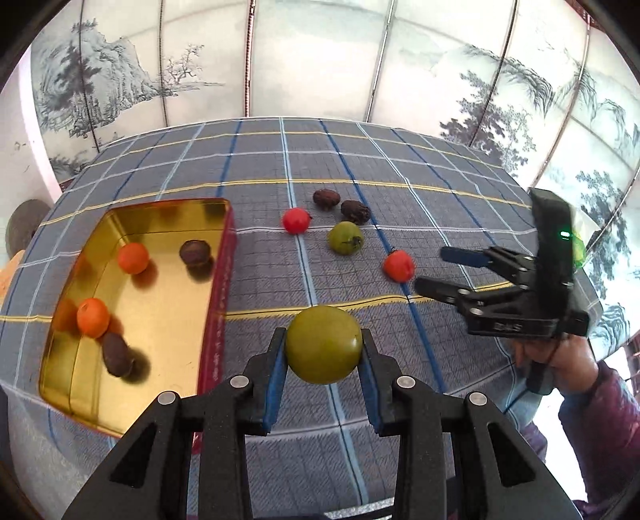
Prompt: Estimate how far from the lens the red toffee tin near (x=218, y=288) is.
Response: 0.184 m

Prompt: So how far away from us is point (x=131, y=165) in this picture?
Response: 0.367 m

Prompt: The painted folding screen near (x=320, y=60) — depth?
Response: 0.664 m

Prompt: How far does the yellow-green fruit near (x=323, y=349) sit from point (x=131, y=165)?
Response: 0.545 m

